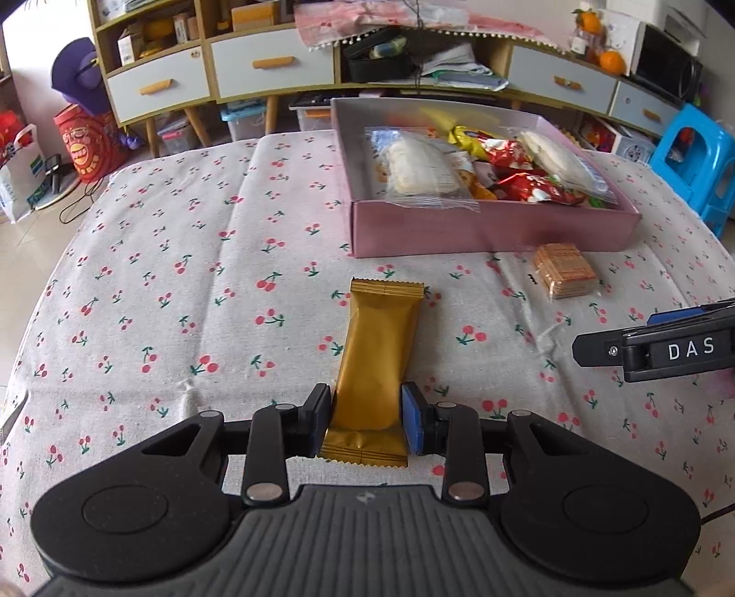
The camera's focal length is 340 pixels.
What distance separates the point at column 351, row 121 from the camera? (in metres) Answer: 0.314 metres.
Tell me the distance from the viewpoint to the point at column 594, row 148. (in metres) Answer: 1.114 metres.
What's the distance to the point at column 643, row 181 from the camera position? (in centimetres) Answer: 33.5 centimetres.
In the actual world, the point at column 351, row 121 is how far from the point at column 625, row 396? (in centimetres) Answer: 34.1 centimetres.
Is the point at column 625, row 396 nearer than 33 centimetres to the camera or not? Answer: Yep.
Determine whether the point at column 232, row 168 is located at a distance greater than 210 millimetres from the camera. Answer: Yep.
